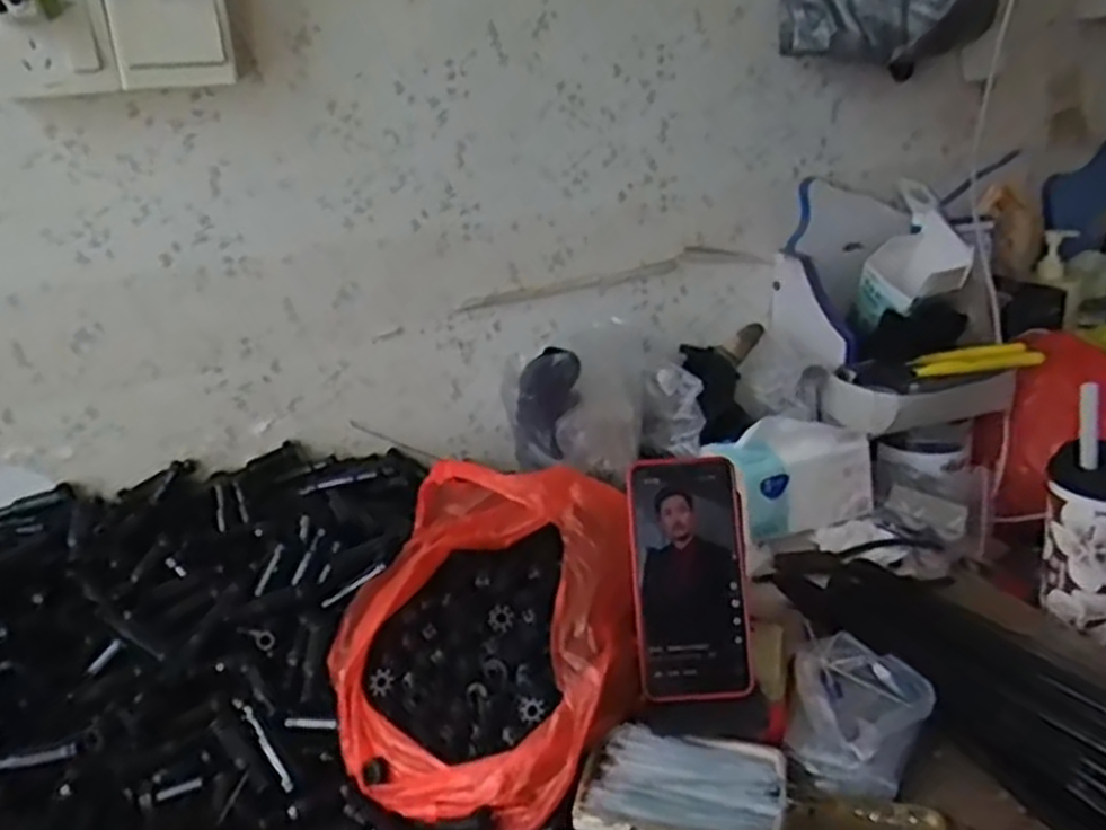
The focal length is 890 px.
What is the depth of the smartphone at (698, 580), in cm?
62.0
